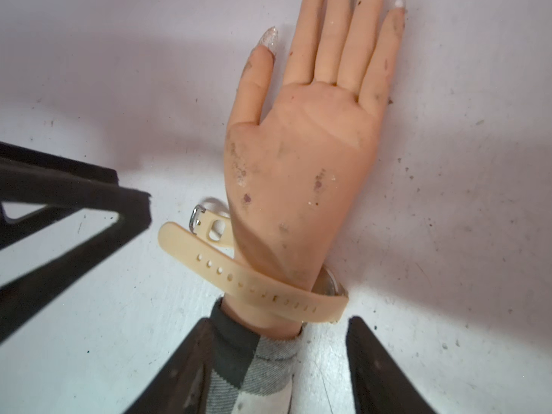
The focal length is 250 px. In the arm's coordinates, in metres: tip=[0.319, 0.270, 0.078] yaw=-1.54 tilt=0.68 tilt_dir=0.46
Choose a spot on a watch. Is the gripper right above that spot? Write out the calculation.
Watch: at (248, 282)
Going straight down, the gripper lands at: (303, 312)
Offset right in the image ~ -0.024 m
Offset up in the image ~ 0.013 m
Image right, in the arm's axes = (cos(yaw), sin(yaw)) = (cos(-1.54), sin(-1.54)) = (0.031, -1.000)
Image up, in the arm's axes = (-sin(yaw), cos(yaw)) = (1.000, 0.031)
Move = offset right * image right + offset up * image up = -0.024 * (0.031, -1.000) + 0.013 * (1.000, 0.031) = (0.012, 0.024) m
Goal = tip + move = (0.319, 0.270) + (0.012, 0.024) = (0.331, 0.294) m
Length of the move = sqrt(0.012**2 + 0.024**2) = 0.027 m
Lined up (within 0.02 m)? 0.027 >= 0.02, so no
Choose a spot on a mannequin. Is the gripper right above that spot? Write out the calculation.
Mannequin: at (299, 156)
Going straight down, the gripper lands at: (303, 312)
Offset right in the image ~ -0.004 m
Offset up in the image ~ 0.069 m
Image right, in the arm's axes = (cos(yaw), sin(yaw)) = (cos(-1.54), sin(-1.54)) = (0.031, -1.000)
Image up, in the arm's axes = (-sin(yaw), cos(yaw)) = (1.000, 0.031)
Move = offset right * image right + offset up * image up = -0.004 * (0.031, -1.000) + 0.069 * (1.000, 0.031) = (0.069, 0.006) m
Goal = tip + move = (0.319, 0.270) + (0.069, 0.006) = (0.388, 0.276) m
Length of the move = sqrt(0.069**2 + 0.006**2) = 0.069 m
Lined up (within 0.02 m)? 0.069 >= 0.02, so no
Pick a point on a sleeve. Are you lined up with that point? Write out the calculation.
Sleeve: at (248, 369)
Going straight down, the gripper lands at: (303, 312)
Offset right in the image ~ -0.030 m
Offset up in the image ~ -0.029 m
Image right, in the arm's axes = (cos(yaw), sin(yaw)) = (cos(-1.54), sin(-1.54)) = (0.031, -1.000)
Image up, in the arm's axes = (-sin(yaw), cos(yaw)) = (1.000, 0.031)
Move = offset right * image right + offset up * image up = -0.030 * (0.031, -1.000) + (-0.029) * (1.000, 0.031) = (-0.030, 0.029) m
Goal = tip + move = (0.319, 0.270) + (-0.030, 0.029) = (0.289, 0.299) m
Length of the move = sqrt((-0.030)**2 + 0.029**2) = 0.042 m
Lined up (within 0.02 m)? 0.042 >= 0.02, so no
